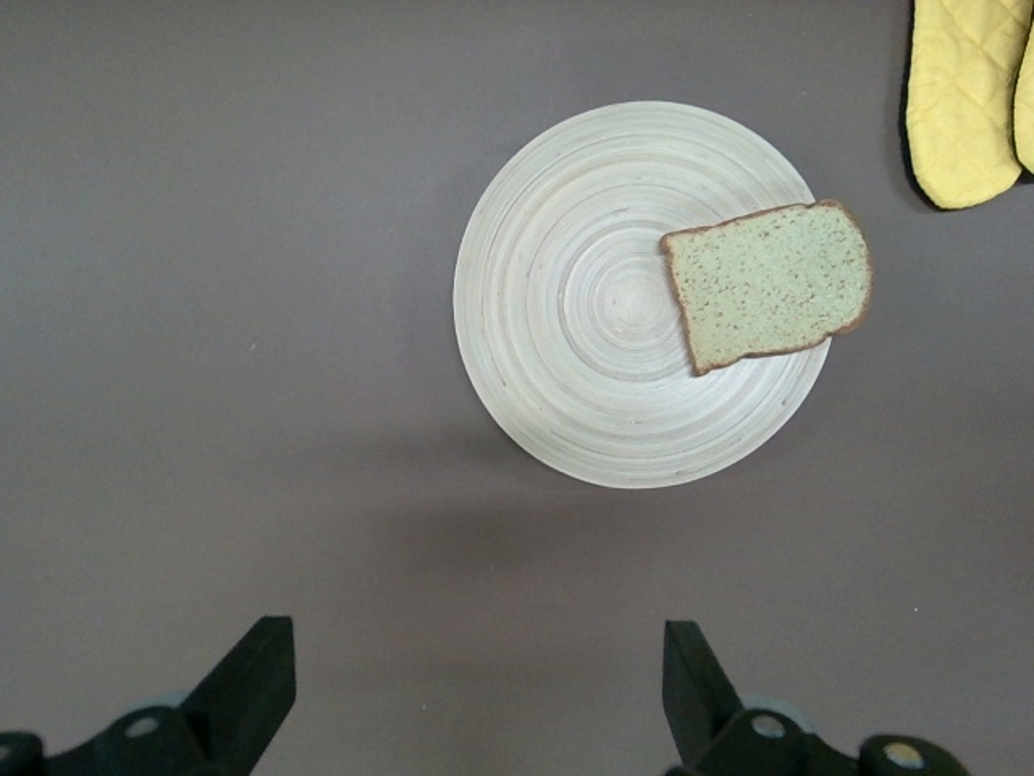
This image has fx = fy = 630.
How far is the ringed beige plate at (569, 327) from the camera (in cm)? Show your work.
Actual span ≈ 30.0 cm
Edge pixels: (616, 106), (658, 485)
Apparent span = √((658 - 616)² + (485 - 106)²) = 381 px
Distance from the camera = focal length × actual span / apparent span = 630 × 30.0 / 381 = 49.6 cm
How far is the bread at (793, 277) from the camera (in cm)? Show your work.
Actual span ≈ 13.8 cm
Edge pixels: (681, 305), (869, 259)
Apparent span = √((869 - 681)² + (305 - 259)²) = 194 px
Distance from the camera = focal length × actual span / apparent span = 630 × 13.8 / 194 = 44.8 cm
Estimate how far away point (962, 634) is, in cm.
56.9
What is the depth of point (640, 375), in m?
0.52
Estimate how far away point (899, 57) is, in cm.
49.7
